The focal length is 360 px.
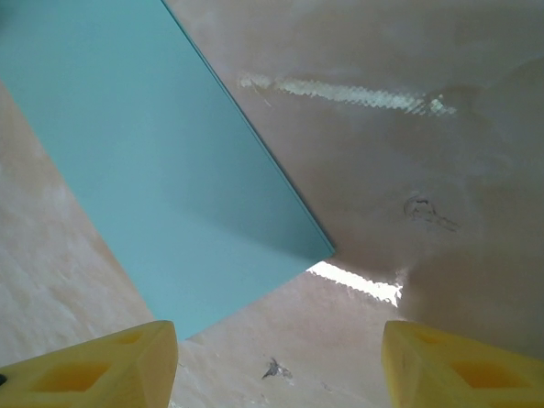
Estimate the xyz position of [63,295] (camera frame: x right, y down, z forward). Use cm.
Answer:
(-11.3, 5.0, 19.7)

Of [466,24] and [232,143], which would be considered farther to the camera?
[232,143]

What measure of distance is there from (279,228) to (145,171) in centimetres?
6.0

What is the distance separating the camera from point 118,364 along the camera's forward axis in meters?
0.069

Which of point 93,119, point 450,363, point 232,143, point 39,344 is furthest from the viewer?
point 39,344

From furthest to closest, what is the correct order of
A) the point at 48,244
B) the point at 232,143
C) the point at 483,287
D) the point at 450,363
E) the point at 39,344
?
1. the point at 39,344
2. the point at 48,244
3. the point at 232,143
4. the point at 483,287
5. the point at 450,363

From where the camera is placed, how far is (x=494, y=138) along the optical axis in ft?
0.264

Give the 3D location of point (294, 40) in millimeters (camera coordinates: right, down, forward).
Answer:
(6, -44, 97)

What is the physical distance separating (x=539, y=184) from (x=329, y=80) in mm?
55

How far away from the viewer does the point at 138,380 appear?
2.82 inches

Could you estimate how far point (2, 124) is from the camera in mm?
183

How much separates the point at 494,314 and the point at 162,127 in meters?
0.117

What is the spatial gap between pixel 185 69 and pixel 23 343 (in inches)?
9.07

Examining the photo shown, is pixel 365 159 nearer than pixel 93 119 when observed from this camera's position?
Yes

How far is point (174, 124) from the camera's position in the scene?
0.413 feet

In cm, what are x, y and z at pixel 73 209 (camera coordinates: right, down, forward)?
(-9.3, 0.3, 17.0)

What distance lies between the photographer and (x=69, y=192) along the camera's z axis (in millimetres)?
168

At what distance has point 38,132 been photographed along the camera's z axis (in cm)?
16.9

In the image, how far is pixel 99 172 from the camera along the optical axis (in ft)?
0.504

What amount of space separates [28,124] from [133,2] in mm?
90

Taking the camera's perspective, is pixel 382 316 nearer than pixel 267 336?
Yes

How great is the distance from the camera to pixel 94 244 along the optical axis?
0.170 metres

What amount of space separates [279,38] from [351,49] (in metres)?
0.021
